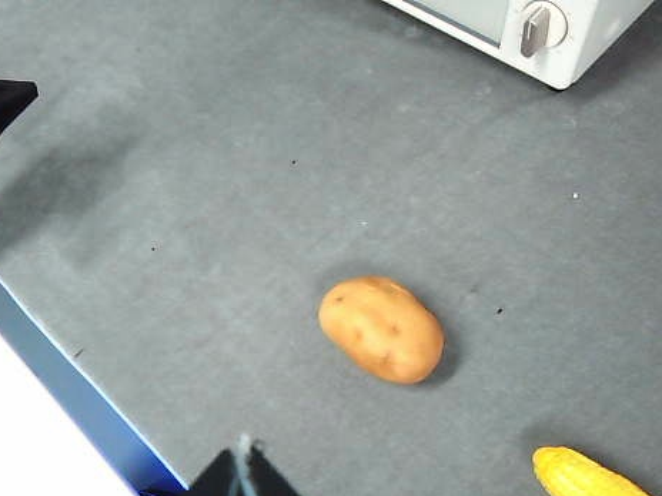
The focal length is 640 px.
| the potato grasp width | 0.059 m. |
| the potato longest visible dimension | 0.088 m. |
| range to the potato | 0.431 m. |
